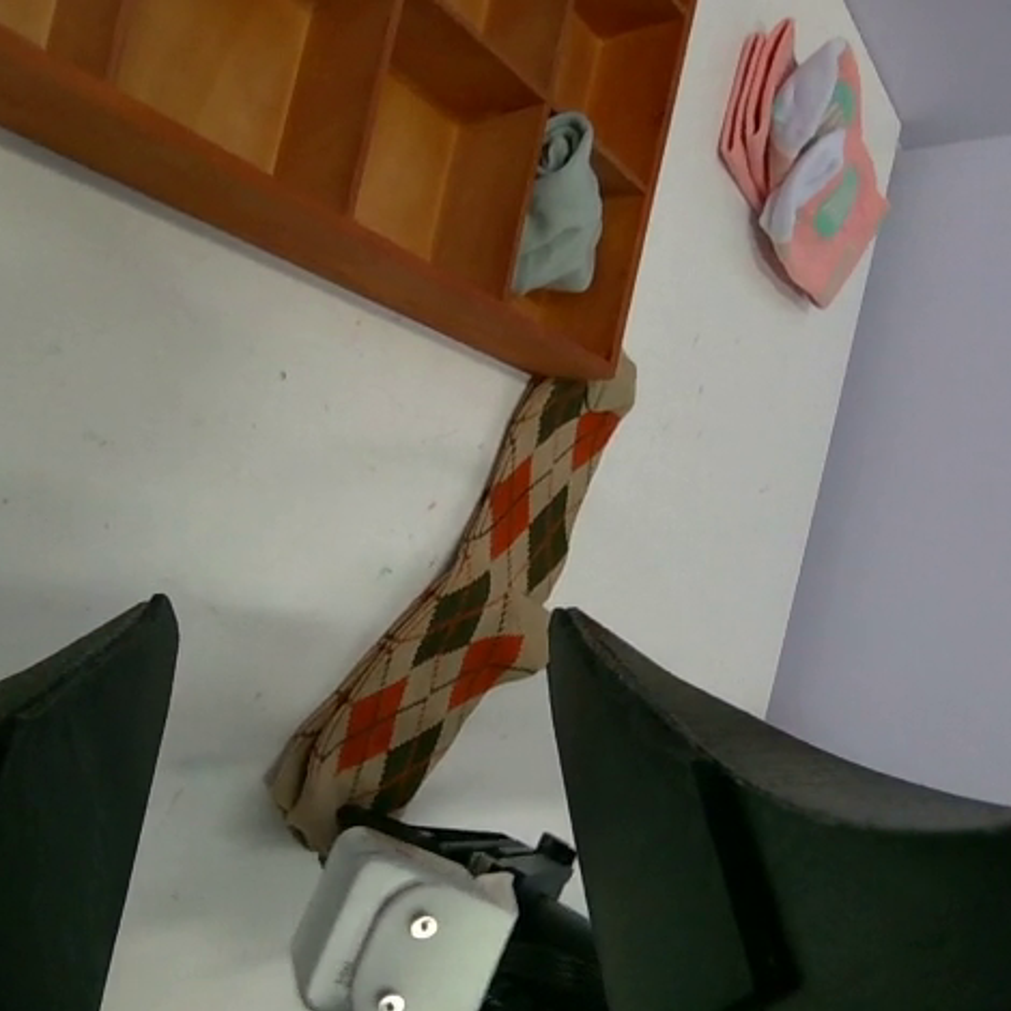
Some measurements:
Moving the tan argyle sock at column 487, row 609 over to the orange compartment tray at column 246, row 186 requires a horizontal shift in the frame to the left.
Vertical direction of the plain grey sock at column 558, row 177 from the tan argyle sock at column 487, row 609 in the frame: up
For the plain grey sock at column 558, row 177 to get to the orange compartment tray at column 246, row 186, it must be dragged across the image to the left.
Pushing the tan argyle sock at column 487, row 609 to the orange compartment tray at column 246, row 186 moves it, in depth from the camera, closer
The way the orange compartment tray at column 246, row 186 must go, vertically in the frame, to land at the tan argyle sock at column 487, row 609 is down.
